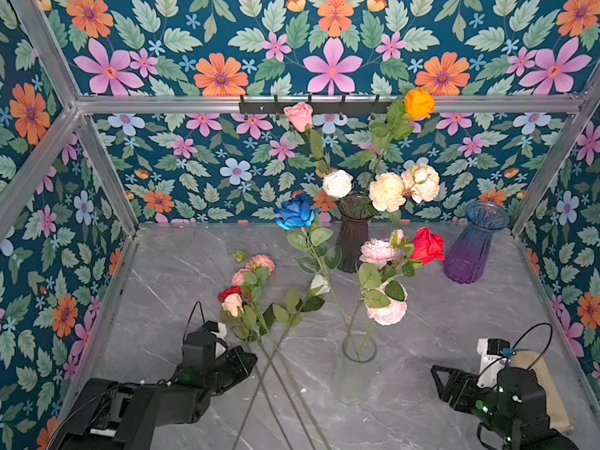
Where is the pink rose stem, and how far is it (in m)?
(299, 115), 0.845 m
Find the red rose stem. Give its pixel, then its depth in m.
(428, 247), 0.595 m
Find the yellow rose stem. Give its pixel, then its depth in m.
(419, 103), 0.861 m
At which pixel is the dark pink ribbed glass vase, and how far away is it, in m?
(353, 210), 0.930 m
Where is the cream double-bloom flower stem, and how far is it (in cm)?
(389, 191), 77.6 cm
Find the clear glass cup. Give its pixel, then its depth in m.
(358, 353), 0.792 m
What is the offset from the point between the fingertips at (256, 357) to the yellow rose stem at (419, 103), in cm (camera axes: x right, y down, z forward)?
35.7, -56.1, -7.8
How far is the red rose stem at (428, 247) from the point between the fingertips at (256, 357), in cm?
51.4
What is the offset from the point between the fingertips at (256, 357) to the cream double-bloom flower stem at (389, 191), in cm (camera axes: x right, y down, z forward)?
27.6, -35.8, -16.3
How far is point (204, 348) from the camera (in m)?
0.751
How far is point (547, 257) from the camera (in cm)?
112.3
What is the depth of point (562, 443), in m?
0.586
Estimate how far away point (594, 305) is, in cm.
94.9
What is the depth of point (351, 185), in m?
0.717
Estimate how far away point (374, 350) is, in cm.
75.2
